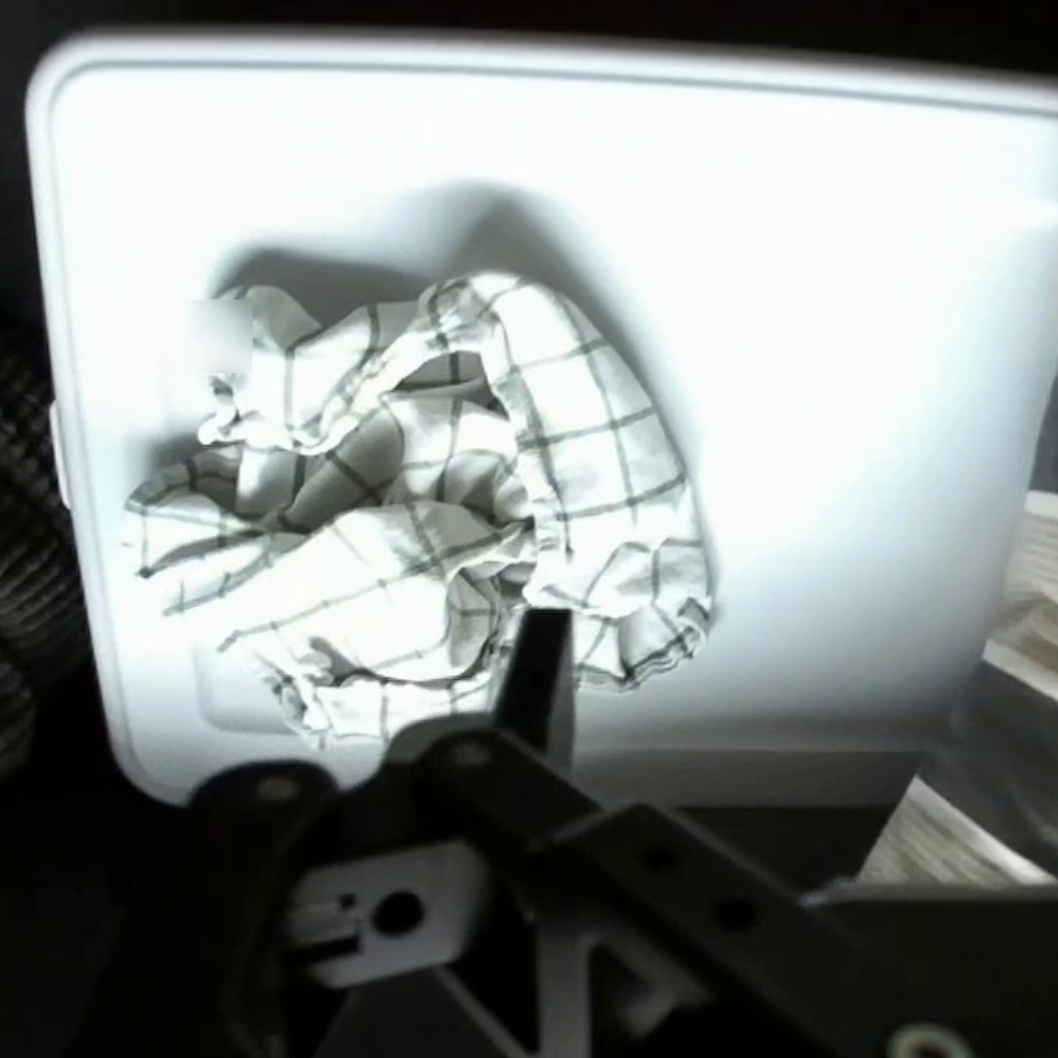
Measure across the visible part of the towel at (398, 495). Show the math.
Actual span ≈ 26.9 cm
Edges: (135, 549), (668, 441)
Span in pixels = √((668 - 135)² + (549 - 441)²) = 544 px
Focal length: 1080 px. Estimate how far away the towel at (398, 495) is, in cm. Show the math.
Depth = focal length × actual span / span in pixels = 1080 × 26.9 / 544 = 53.4 cm
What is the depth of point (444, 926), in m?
0.117
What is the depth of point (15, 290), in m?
0.636
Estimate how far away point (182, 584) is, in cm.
54.5
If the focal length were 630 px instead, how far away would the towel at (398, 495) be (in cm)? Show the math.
Depth = focal length × actual span / span in pixels = 630 × 26.9 / 544 = 31.2 cm
